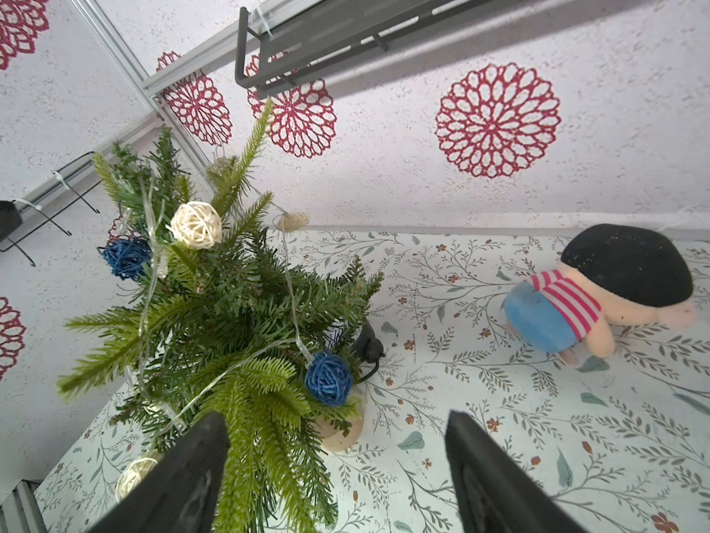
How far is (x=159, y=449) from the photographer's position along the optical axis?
22.3 centimetres

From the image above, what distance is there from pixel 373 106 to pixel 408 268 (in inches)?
10.96

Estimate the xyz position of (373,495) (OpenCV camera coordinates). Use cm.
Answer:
(2.0, 25.0, 36.3)

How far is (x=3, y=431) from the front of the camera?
0.569 meters

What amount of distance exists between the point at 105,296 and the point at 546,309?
879 millimetres

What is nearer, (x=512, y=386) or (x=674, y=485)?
(x=674, y=485)

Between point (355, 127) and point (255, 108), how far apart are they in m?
0.236

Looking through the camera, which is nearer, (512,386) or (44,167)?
(512,386)

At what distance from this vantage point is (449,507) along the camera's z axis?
333mm

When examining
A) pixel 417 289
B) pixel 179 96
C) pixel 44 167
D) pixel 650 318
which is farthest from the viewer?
pixel 179 96

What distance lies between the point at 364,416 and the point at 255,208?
304 mm

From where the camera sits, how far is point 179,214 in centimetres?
18.9

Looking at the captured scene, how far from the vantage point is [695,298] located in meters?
0.369

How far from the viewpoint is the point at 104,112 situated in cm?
65.4

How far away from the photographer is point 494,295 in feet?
1.561

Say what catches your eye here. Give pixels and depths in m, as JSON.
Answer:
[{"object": "striped plush doll", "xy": [587, 298], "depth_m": 0.353}]

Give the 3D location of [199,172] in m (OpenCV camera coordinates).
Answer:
(-0.452, -0.254, 0.846)

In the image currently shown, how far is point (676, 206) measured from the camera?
1.480 ft
